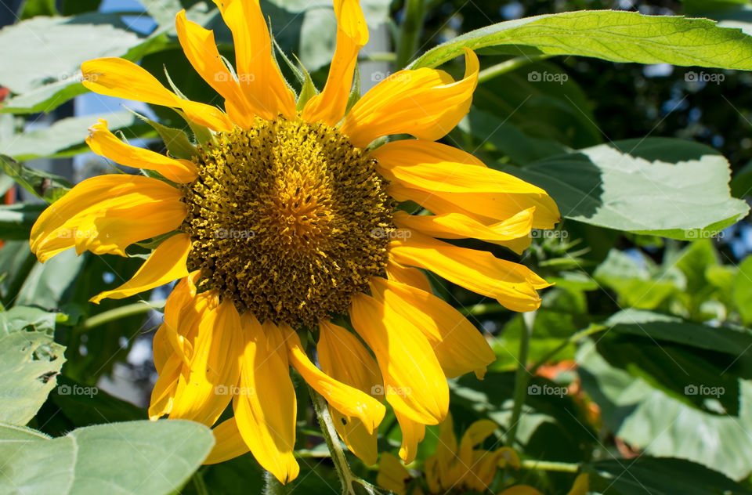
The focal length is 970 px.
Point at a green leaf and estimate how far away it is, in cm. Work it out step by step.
Pixel: (679, 357)
Edge pixels: (604, 334), (750, 376)
Span in pixels = sqrt((750 - 604)**2 + (376 - 334)**2) = 152 px
Real span ~ 9.8 cm
Depth = focal length * real span / span in pixels = 970 * 9.8 / 152 = 62.5 cm
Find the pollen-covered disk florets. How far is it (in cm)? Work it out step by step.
Pixel: (287, 219)
Edge pixels: (199, 149), (366, 285)
Span in pixels = sqrt((366 - 199)**2 + (285 - 149)**2) = 215 px
Real span ~ 10.6 cm
Depth = focal length * real span / span in pixels = 970 * 10.6 / 215 = 47.8 cm
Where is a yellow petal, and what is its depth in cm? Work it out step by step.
Pixel: (460, 182)
Edge pixels: (370, 153), (558, 214)
Span in pixels = sqrt((558 - 370)**2 + (214 - 153)**2) = 198 px
Real span ~ 9.6 cm
Depth = focal length * real span / span in pixels = 970 * 9.6 / 198 = 47.0 cm
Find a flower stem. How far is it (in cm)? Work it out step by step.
Pixel: (520, 377)
Edge pixels: (511, 446), (529, 312)
Span in pixels = sqrt((529 - 511)**2 + (446 - 312)**2) = 135 px
Real span ~ 8.2 cm
Depth = focal length * real span / span in pixels = 970 * 8.2 / 135 = 58.9 cm
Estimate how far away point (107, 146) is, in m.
0.444
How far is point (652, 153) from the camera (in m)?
0.581
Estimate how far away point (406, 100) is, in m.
0.465
